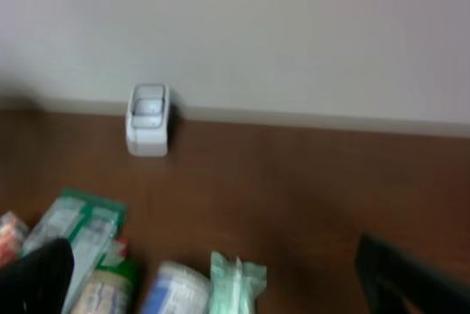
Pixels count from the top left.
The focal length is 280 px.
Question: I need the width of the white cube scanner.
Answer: 9.5 cm.

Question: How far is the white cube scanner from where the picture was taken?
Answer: 62.9 cm.

